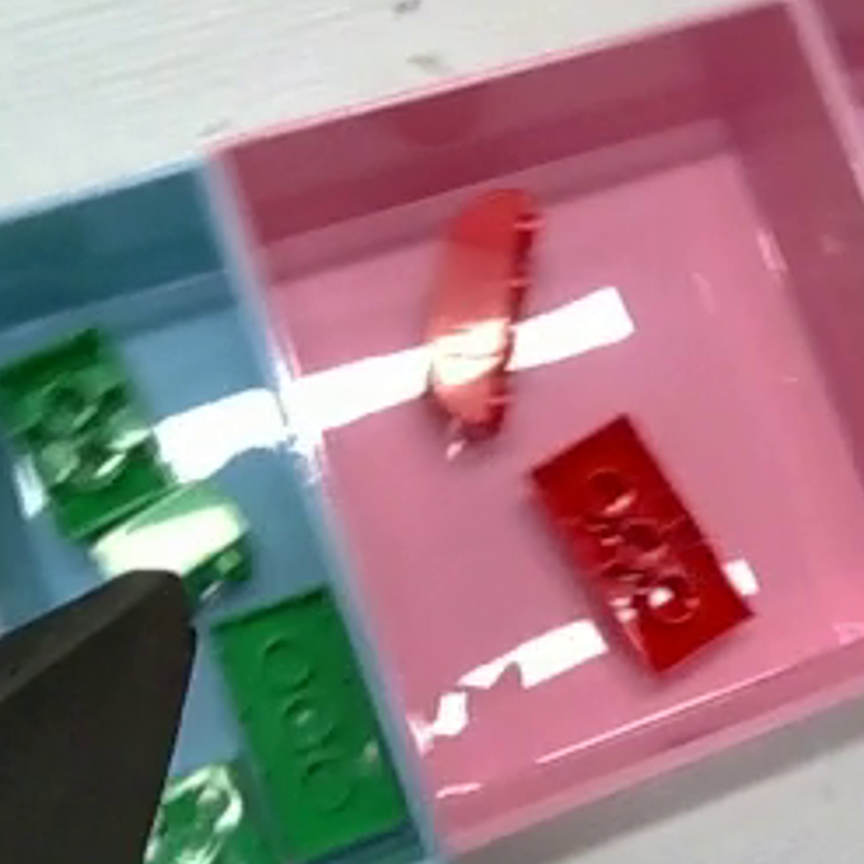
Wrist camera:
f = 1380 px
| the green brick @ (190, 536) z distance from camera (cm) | 33.0 |
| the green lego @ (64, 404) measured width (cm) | 2.9 |
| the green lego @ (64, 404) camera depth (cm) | 34.1 |
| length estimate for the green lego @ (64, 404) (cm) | 4.8 |
